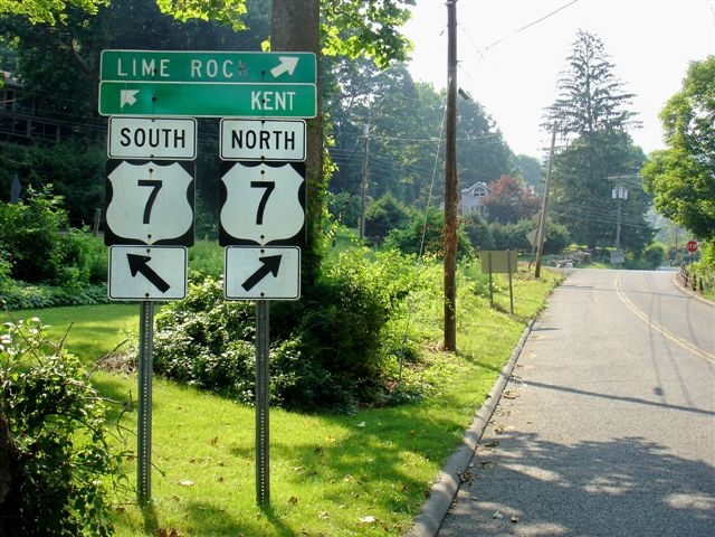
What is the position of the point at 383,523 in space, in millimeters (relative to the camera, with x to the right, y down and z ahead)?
(189, 1826, 5762)

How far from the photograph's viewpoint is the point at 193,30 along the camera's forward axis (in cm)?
4984

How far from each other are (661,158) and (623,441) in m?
48.7

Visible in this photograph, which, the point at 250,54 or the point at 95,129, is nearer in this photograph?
the point at 250,54

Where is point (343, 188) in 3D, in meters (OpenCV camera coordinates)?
(-1.27, -7.26, 72.94)

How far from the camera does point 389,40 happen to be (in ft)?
50.5

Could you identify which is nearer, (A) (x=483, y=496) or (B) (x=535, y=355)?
(A) (x=483, y=496)

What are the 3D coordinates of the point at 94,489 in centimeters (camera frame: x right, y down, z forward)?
(-136, 114, 414)

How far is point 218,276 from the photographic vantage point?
12.8 metres

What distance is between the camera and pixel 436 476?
7.23 metres

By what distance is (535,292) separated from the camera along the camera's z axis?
4019 cm

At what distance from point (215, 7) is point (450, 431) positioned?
10.0 m

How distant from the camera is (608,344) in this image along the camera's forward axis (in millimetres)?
20094

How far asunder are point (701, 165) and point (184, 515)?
167 feet

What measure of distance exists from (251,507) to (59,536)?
1.95 m

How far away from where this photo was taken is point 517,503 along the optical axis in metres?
6.75

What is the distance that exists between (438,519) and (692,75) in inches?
2031

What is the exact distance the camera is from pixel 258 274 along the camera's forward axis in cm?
570

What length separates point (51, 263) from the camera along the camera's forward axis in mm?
20922

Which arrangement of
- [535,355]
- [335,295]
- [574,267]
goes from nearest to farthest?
1. [335,295]
2. [535,355]
3. [574,267]

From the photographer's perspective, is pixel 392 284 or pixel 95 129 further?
pixel 95 129

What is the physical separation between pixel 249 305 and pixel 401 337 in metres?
3.21

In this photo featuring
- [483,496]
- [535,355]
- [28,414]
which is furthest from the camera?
[535,355]
